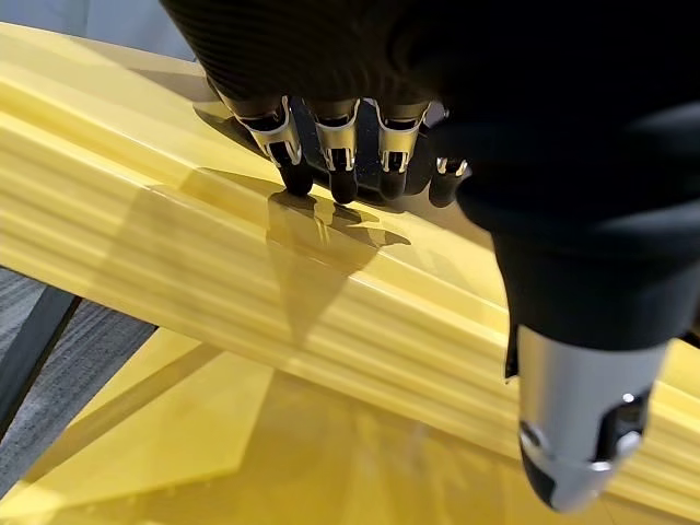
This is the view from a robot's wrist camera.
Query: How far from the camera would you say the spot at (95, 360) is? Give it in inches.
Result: 26.0 in
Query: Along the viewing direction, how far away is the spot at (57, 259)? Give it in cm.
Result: 9.9 cm
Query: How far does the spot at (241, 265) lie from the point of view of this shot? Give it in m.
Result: 0.101 m
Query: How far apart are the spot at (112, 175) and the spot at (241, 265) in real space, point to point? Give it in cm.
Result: 4.1 cm
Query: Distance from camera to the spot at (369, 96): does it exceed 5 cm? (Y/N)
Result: Y
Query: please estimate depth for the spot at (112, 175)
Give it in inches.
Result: 3.6 in
